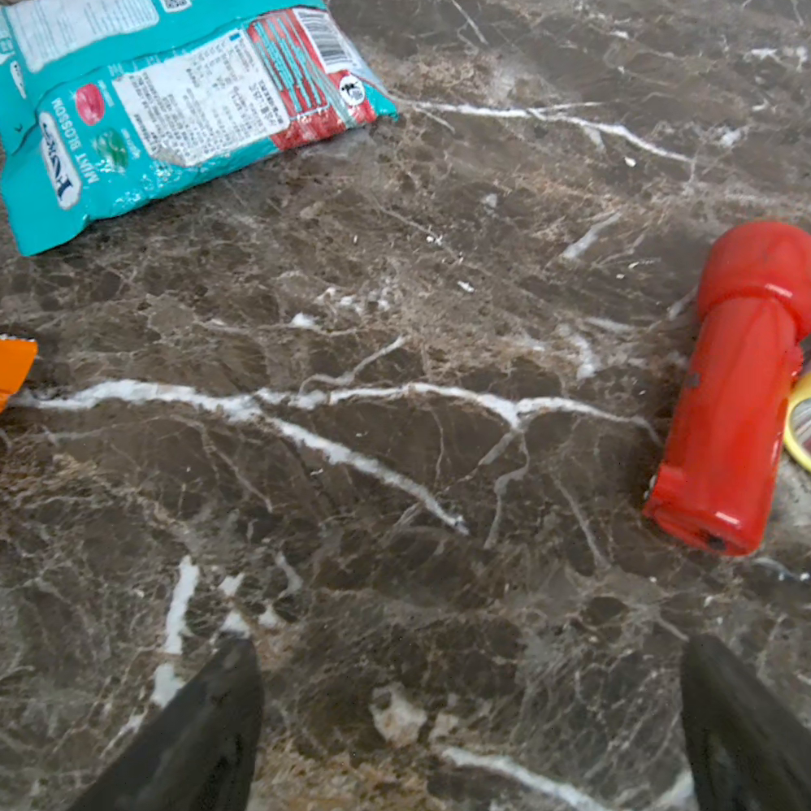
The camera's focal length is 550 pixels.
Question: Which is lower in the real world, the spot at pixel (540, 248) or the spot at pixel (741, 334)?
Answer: the spot at pixel (540, 248)

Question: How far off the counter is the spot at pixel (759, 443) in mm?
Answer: about 33 millimeters

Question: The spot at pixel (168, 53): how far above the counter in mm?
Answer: about 28 millimeters

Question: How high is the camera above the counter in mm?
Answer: about 193 millimeters

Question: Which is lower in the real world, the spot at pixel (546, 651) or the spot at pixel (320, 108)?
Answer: the spot at pixel (546, 651)

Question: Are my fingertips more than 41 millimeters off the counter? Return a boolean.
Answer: true

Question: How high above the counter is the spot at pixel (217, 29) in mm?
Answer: about 32 millimeters

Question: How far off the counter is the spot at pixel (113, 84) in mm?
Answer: about 26 millimeters

